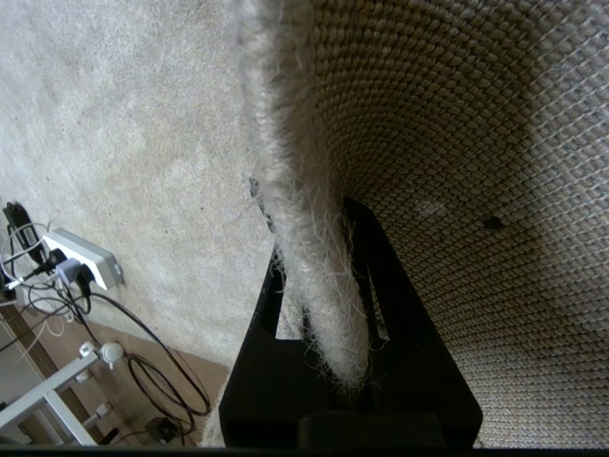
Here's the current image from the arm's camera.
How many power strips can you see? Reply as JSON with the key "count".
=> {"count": 1}
quick check: the spot at pixel <231, 141> or the spot at pixel <545, 270> closer to cam? Tell me briefly.
=> The spot at pixel <545, 270> sits closer.
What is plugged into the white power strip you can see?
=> Plugs with cables attached are plugged into the white power strip.
what is distance of the spot at pixel <99, 334> to the camera
Tell me briefly.
=> Somewhere near 0.960 m.
The spot at pixel <193, 181> to the white power strip near <82, 258>, how far? Tell me briefly.
=> Straight line: 0.362 m.
0.7 m: is the spot at pixel <193, 181> farther than that from the camera?
=> no
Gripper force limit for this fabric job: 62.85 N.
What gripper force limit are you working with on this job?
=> The gripper force limit for this job is 62.85 N.
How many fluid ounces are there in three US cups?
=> Three US cups equal 24 US fluid ounces.
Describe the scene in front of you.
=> A black two-fingered gripper is holding the edge of a beige rug or carpet, with its pale pile on one side and its woven backing on the other. At the lower left there are tangled cables, a power strip and part of a white frame, with wood-look flooring beyond the rug.
